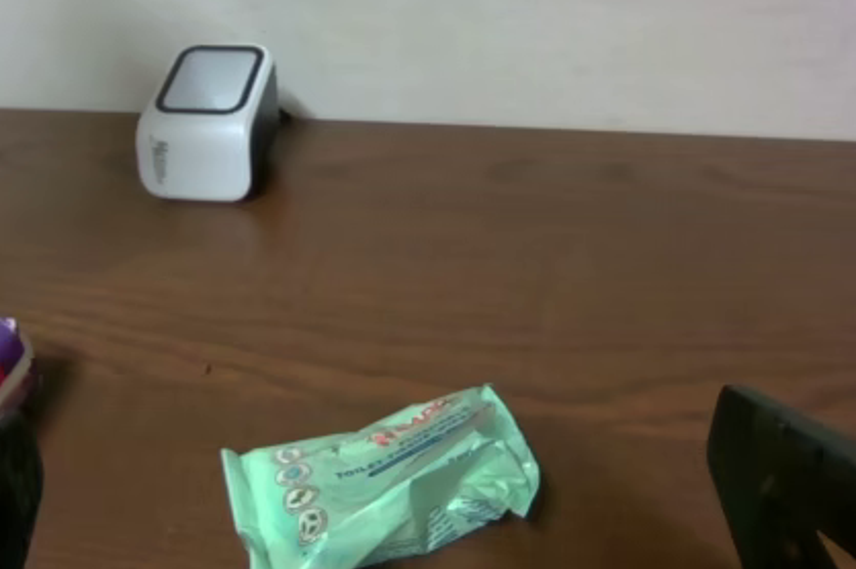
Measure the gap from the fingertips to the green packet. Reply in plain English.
It's 164 mm.
